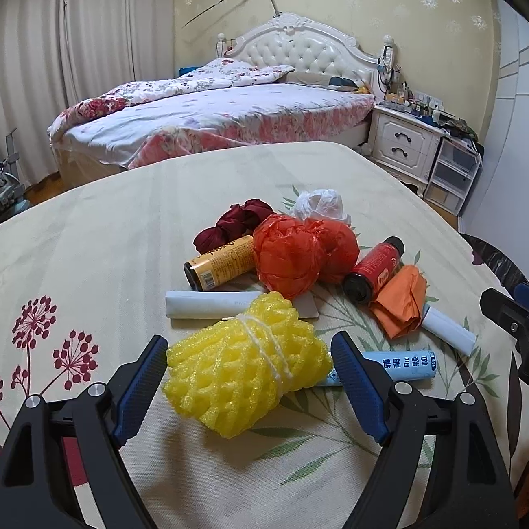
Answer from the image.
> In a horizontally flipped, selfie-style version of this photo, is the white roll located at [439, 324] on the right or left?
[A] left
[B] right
[A] left
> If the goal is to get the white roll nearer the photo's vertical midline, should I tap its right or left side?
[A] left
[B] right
[B] right
